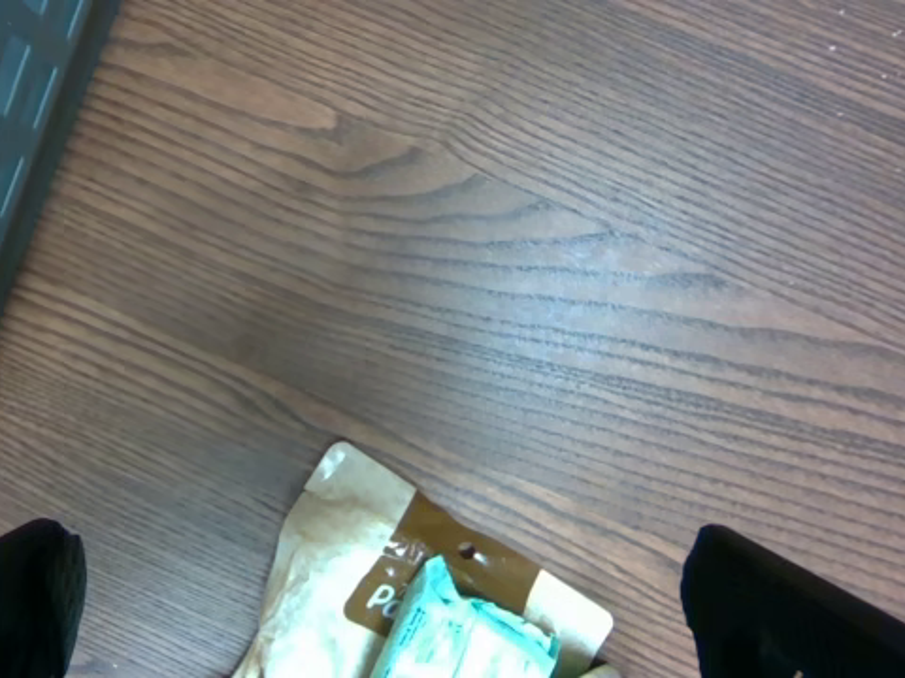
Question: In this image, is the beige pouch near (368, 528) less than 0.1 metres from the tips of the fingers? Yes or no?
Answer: No.

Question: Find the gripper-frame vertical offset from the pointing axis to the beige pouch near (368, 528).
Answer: Down: 0.119 metres.

